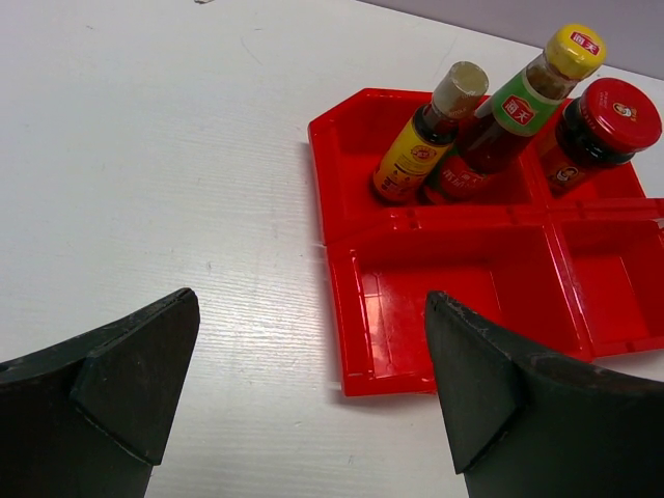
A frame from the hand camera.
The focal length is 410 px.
Q: Depth to pixel x=513, y=384, please. I need it in centimetres. Reply in plain English.
A: Roughly 7.9 centimetres.
Q: depth of pixel x=76, y=274
I need it in centimetres. Reply in plain English.
A: The depth is 30.9 centimetres.
Q: Pixel x=153, y=289 — depth? I need it in centimetres. Reply in plain English.
A: Pixel x=153, y=289 sits about 31.8 centimetres away.
Q: So how far is pixel x=299, y=276 from pixel x=76, y=274? I need it in centimetres. Reply in plain English.
A: Best guess: 17.3 centimetres.
Q: Please tell me the depth of pixel x=342, y=190 as seen from the camera. I need it in centimetres. Reply in plain English.
A: It's roughly 33.5 centimetres from the lens.
Q: How far is pixel x=393, y=199 from me, looking through this camera? I need it in centimetres. Reply in plain English.
A: Approximately 37.1 centimetres.
